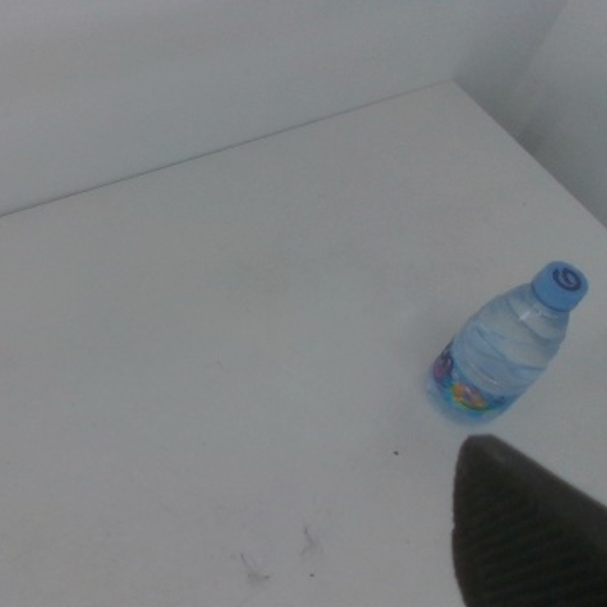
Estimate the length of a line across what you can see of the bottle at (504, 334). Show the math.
Actual size ≈ 5.9 cm
Opposite edges: (480, 310), (542, 372)
Size in the image = sqrt((542 - 480)^2 + (372 - 310)^2) = 88 px
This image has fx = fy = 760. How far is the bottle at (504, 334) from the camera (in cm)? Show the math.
Depth = focal length * actual size / size in the image = 760 * 5.9 / 88 = 51.0 cm
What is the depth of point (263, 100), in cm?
75.1
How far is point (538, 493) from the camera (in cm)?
9.5
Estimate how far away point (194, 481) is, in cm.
56.7
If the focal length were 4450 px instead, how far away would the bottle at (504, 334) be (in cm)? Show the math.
Depth = focal length * actual size / size in the image = 4450 * 5.9 / 88 = 298.4 cm
